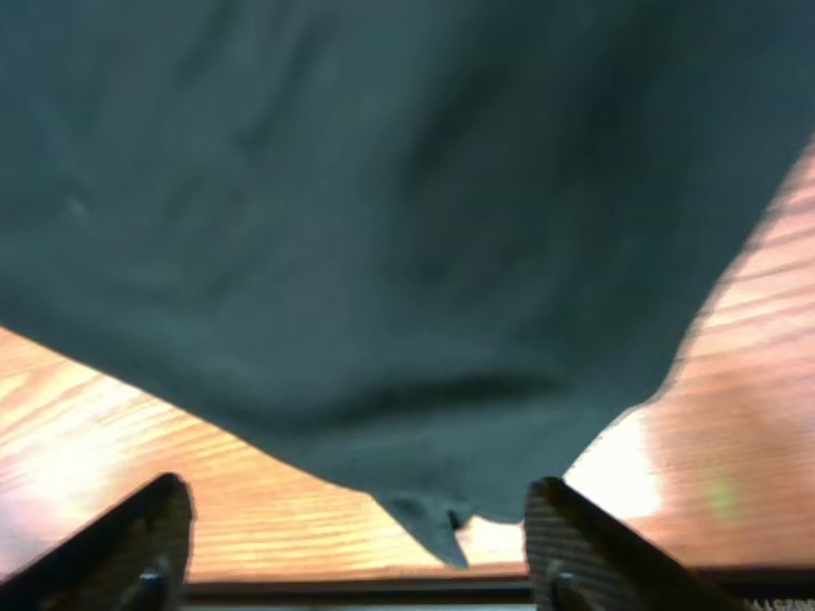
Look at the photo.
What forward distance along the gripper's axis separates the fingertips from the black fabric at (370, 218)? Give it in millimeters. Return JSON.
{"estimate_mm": 141}
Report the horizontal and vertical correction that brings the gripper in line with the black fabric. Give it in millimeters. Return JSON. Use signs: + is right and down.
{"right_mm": 5, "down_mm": -11}
